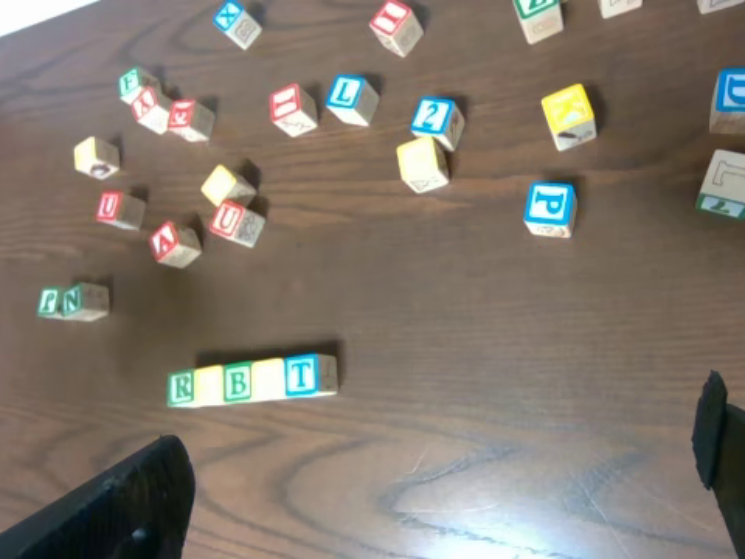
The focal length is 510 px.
The yellow block seen at (568, 111) lies roughly 31.4 centimeters from the fingertips.
The TCP must translate sideways to align with the red-lettered cube seen at (292, 103), by 12.6 centimeters left.
In the gripper's forward direction, the gap from the tips to the red-lettered cube seen at (292, 103) measures 39.6 centimeters.
